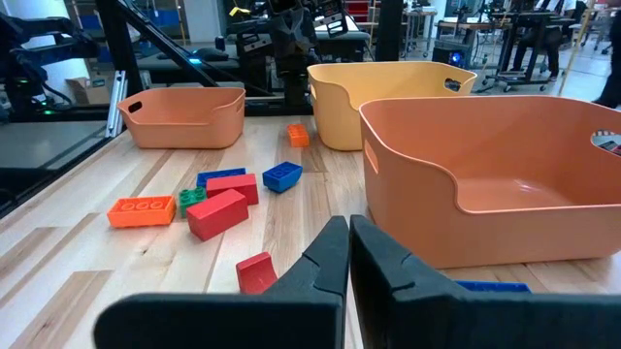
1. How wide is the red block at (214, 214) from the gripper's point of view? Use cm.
Best guess: 3.9 centimetres.
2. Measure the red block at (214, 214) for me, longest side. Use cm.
About 6.6 centimetres.
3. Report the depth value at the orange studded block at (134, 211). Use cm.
It's roughly 34.5 centimetres from the lens.
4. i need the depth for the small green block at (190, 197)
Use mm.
It's roughly 377 millimetres from the lens.
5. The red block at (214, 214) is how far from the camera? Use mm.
I'd say 334 millimetres.
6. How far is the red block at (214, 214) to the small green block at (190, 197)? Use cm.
It's about 6.3 centimetres.
